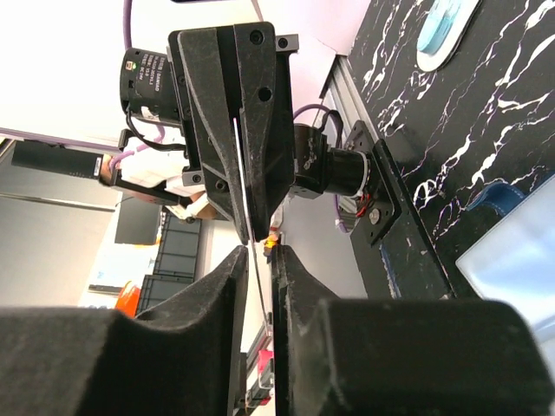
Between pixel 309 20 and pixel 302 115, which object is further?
pixel 302 115

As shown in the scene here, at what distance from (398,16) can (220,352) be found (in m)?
0.517

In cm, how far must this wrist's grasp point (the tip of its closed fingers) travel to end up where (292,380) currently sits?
9.1

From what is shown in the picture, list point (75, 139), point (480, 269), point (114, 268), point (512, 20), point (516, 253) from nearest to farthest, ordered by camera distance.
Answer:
point (516, 253) → point (480, 269) → point (512, 20) → point (75, 139) → point (114, 268)

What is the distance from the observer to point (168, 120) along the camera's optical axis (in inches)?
11.15

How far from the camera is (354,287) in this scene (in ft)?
1.538

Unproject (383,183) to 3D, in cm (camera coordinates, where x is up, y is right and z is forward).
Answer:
(3.4, 13.0, 41.9)

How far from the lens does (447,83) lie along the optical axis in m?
0.339

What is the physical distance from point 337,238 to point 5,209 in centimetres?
325.7

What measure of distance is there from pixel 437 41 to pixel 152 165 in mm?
359

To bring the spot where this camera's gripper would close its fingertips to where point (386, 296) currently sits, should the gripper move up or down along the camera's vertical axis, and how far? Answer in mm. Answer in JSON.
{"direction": "down", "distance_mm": 80}

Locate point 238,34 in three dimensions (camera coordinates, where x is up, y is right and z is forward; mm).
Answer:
(96, -21, 185)

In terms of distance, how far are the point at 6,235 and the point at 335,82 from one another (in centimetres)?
306.6

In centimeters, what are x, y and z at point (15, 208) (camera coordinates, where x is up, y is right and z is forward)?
(2.4, -219.7, 281.7)

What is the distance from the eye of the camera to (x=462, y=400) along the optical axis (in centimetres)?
2.9

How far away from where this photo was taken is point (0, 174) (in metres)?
2.956

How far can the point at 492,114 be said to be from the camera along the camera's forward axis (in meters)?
0.279

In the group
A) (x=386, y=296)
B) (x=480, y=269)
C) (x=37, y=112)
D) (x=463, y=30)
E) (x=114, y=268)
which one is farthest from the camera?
(x=114, y=268)

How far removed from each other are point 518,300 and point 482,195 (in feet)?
0.234

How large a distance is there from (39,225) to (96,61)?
8.970 feet

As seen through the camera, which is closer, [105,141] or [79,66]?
[79,66]

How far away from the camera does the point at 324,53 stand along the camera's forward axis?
0.639 m

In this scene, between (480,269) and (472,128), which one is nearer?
(480,269)

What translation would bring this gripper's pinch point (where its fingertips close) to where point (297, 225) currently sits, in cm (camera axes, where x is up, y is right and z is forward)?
(-1.6, 5.3, 62.7)

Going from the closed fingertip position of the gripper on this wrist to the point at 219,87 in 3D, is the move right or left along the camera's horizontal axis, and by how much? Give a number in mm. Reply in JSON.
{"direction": "left", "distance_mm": 24}

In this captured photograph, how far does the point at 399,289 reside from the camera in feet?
1.212

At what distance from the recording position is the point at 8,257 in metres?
2.587
